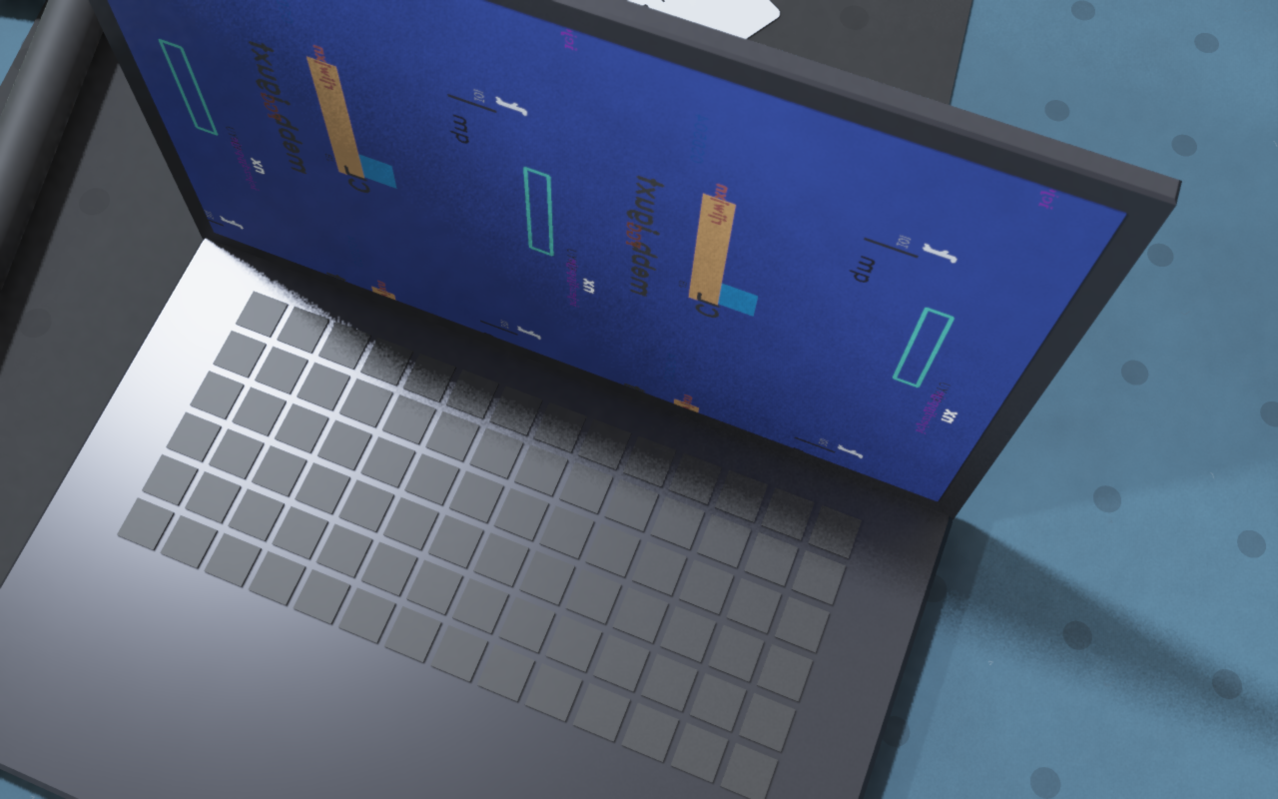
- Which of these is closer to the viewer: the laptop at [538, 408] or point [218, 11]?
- Point [218, 11]
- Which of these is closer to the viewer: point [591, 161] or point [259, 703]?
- Point [591, 161]
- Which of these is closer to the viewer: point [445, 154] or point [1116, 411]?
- Point [445, 154]
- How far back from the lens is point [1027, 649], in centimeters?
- About 46.8 centimeters
